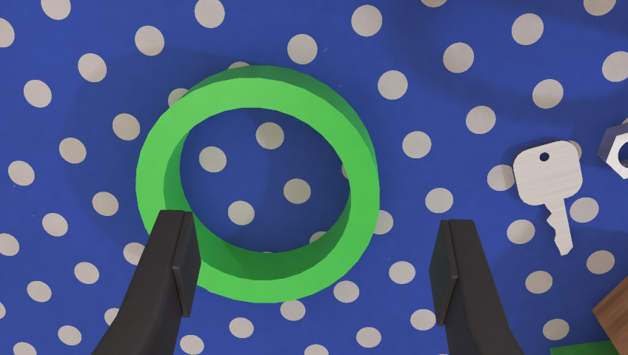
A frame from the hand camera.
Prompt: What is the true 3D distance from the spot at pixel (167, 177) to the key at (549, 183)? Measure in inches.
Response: distance from the spot at pixel (167, 177) to the key at (549, 183) is roughly 6.3 inches

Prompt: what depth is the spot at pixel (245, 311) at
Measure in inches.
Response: In camera coordinates, the spot at pixel (245, 311) has a depth of 11.3 inches.

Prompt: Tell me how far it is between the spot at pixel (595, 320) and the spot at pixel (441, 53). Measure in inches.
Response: The spot at pixel (595, 320) and the spot at pixel (441, 53) sit about 5.8 inches from each other.

